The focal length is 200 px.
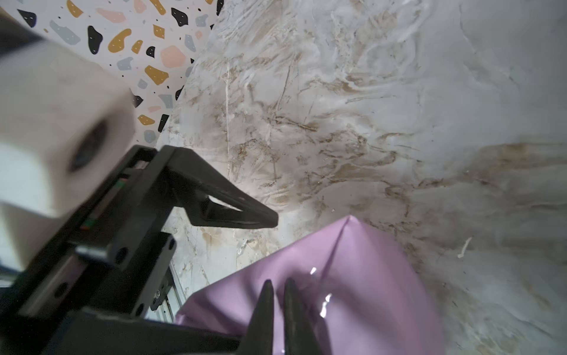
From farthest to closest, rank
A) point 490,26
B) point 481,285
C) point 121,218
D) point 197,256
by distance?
1. point 197,256
2. point 490,26
3. point 481,285
4. point 121,218

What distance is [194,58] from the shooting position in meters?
0.577

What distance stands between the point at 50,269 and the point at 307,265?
111 mm

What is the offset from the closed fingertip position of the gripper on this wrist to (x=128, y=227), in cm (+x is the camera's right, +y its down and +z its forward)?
(-7.5, -2.6, 0.7)

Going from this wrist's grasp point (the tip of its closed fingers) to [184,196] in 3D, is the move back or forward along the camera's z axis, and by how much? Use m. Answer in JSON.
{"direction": "forward", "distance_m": 0.048}

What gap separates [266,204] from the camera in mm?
282

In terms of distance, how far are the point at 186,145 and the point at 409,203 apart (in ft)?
1.425

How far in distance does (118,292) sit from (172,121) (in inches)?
19.40

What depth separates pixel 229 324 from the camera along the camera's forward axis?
113 mm

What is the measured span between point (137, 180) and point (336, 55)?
271mm

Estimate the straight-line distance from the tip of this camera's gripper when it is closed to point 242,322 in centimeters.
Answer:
3.5

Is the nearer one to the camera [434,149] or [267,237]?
[434,149]

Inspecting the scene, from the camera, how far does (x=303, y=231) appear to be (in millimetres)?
240

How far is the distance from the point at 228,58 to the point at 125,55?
0.278 metres

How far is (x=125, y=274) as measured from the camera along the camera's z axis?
0.380 ft

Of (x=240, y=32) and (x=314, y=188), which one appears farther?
(x=240, y=32)

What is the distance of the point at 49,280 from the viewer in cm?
8.2

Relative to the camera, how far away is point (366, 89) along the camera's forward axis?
9.22 inches

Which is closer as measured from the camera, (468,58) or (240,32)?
(468,58)

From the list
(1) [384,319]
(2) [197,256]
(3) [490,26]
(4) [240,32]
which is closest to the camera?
(1) [384,319]

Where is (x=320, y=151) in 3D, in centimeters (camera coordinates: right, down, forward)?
(5.2, -2.8, 25.0)

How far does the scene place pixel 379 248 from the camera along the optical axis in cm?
8.6

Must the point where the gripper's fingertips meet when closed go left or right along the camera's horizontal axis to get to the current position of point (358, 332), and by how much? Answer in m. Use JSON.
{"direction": "right", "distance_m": 0.030}

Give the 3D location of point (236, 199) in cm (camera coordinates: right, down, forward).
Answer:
(-2.8, 1.5, 13.2)

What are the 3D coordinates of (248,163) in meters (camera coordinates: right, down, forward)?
(-0.050, -0.019, 0.321)

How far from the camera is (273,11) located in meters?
0.373

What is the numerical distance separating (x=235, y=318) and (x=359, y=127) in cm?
20.9
